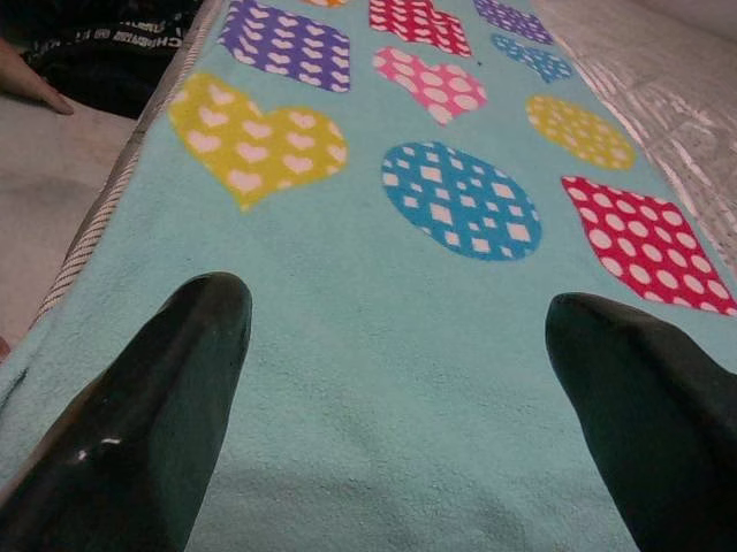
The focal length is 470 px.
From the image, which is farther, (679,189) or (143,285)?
(679,189)

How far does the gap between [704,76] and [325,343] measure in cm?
107.9

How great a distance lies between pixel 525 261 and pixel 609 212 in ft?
0.47

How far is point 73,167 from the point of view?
79.3 centimetres

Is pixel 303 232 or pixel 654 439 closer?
pixel 654 439

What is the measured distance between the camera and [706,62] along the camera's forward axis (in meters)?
1.04

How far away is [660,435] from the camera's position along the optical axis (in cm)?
6.6

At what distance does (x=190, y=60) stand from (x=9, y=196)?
0.58 m

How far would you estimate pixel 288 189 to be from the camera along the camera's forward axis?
292 millimetres

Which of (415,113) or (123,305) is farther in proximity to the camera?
(415,113)

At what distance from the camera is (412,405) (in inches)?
8.58

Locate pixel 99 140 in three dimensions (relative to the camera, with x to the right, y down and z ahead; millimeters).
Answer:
(-497, -245, 845)

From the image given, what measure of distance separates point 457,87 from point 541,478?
1.297 ft

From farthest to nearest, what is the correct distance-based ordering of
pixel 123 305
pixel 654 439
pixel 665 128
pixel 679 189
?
1. pixel 665 128
2. pixel 679 189
3. pixel 123 305
4. pixel 654 439

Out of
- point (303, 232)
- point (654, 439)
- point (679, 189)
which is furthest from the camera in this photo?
point (679, 189)

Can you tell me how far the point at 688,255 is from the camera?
0.41 meters

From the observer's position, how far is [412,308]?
0.26 meters

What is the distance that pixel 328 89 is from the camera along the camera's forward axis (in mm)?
394

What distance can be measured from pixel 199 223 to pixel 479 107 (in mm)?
330

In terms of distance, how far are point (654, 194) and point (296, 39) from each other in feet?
1.25

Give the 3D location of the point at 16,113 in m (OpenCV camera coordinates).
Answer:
(-0.629, -0.287, 0.825)

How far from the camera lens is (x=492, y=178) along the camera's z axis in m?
0.39

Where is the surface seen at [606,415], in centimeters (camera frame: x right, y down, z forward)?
(4.0, 2.4, 8.1)
